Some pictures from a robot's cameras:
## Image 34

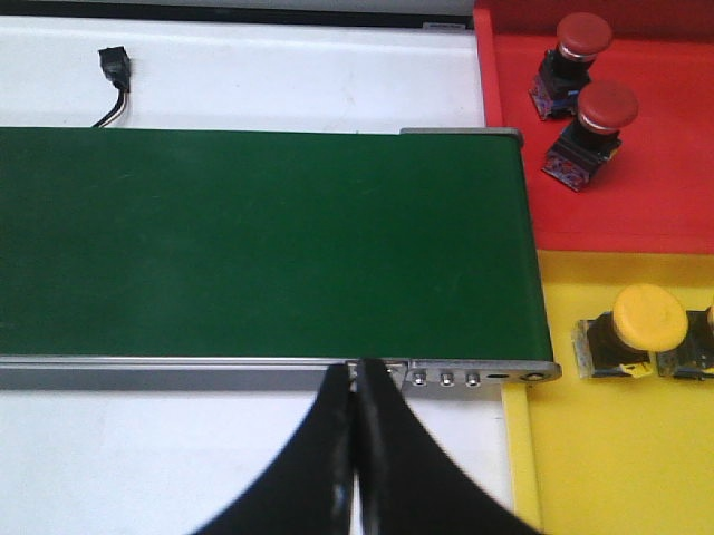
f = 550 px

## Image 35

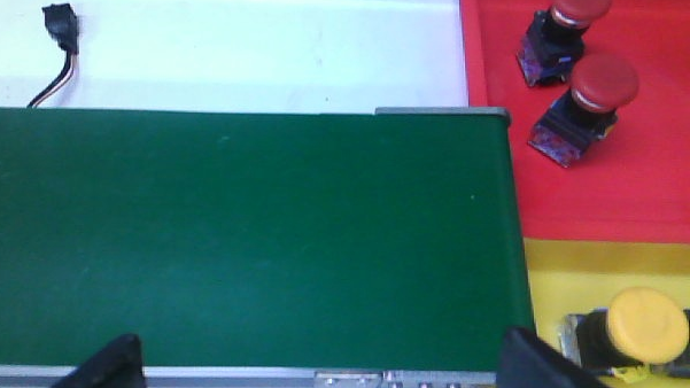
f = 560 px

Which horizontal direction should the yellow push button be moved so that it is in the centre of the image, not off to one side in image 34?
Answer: left
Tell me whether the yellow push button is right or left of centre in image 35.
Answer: right
